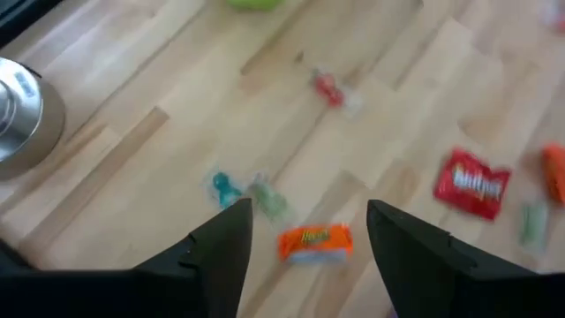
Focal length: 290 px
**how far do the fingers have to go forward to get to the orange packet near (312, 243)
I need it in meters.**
0.158 m

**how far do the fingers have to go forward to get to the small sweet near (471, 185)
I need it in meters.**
0.210 m

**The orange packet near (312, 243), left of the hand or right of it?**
right

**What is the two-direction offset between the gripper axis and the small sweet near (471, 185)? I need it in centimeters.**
right: 21.0 cm, down: 8.5 cm

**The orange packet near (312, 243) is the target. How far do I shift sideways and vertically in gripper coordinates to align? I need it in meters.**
right: 0.019 m, down: 0.129 m

